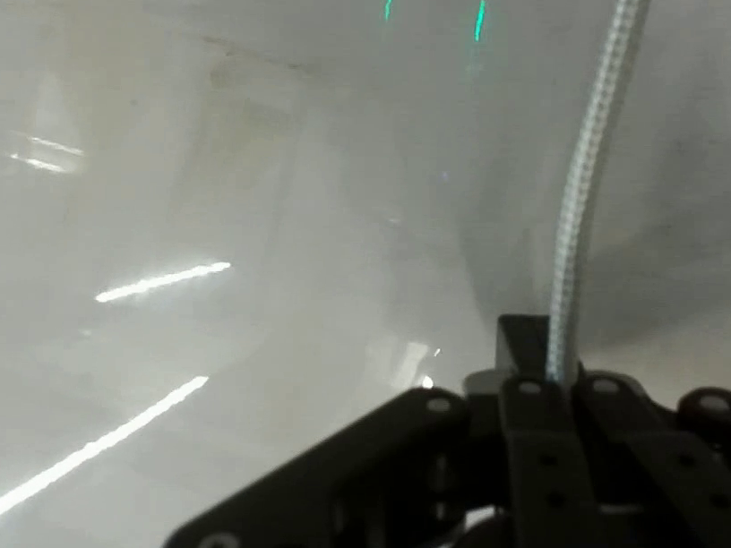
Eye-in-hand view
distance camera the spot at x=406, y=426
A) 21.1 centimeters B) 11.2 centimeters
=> B
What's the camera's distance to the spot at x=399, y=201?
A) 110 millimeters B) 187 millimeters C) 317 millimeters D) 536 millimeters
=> B
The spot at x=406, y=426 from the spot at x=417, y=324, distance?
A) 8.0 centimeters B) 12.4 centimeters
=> A
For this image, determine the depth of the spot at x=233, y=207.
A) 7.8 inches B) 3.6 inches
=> A
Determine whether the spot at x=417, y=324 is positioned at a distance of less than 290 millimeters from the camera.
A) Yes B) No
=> A
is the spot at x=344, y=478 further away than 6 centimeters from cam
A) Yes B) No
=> A
